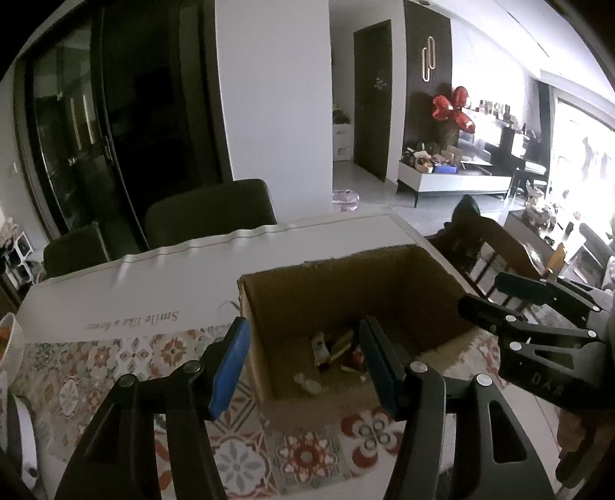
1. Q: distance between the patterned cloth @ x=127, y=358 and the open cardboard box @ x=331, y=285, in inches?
15.2 in
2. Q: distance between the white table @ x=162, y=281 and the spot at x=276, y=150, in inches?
39.5 in
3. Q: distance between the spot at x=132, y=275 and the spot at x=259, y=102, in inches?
40.2 in
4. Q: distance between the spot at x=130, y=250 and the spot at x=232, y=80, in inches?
52.9 in
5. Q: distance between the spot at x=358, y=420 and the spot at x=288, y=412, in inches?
5.7 in
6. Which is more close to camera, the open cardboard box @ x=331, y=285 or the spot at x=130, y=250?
The open cardboard box @ x=331, y=285
